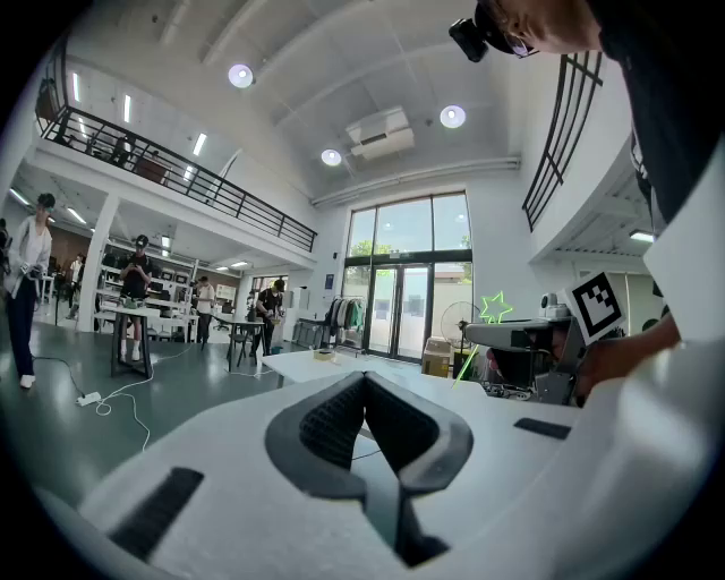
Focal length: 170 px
Could you estimate how far the star stick is from the camera? Write "NOT_FOUND" for anything that's not in the picture. approx. 300 cm
camera to point column 249, row 279 distance pls approx. 693 cm
